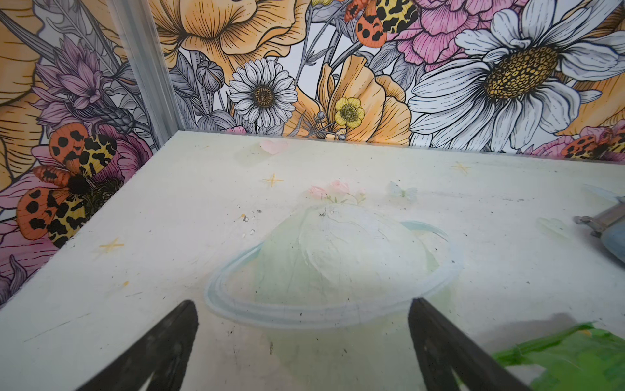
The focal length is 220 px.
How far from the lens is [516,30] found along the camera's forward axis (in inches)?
13.45

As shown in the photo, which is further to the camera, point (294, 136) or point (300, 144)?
point (294, 136)

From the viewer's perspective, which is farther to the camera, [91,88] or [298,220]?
[91,88]

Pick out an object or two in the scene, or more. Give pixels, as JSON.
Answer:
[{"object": "green packet", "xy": [575, 355]}]

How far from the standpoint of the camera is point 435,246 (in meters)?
0.26

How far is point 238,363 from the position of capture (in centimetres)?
16.7

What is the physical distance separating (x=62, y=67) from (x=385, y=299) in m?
0.44

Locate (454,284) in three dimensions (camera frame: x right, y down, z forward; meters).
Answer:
(0.153, 0.092, 0.223)

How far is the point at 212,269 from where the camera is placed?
0.22 meters

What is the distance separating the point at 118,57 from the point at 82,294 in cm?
31.9

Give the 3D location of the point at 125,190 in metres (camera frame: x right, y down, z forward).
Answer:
(-0.240, 0.003, 0.295)

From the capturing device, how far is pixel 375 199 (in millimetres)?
311

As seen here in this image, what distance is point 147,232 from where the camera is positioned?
24.9 centimetres

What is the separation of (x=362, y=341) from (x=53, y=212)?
0.37 meters

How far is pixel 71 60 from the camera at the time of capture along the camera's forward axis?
0.885ft

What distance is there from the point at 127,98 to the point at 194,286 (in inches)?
12.88

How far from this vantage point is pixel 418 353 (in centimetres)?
9.0

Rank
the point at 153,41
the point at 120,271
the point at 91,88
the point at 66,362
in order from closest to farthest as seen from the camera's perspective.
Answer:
the point at 66,362
the point at 120,271
the point at 91,88
the point at 153,41
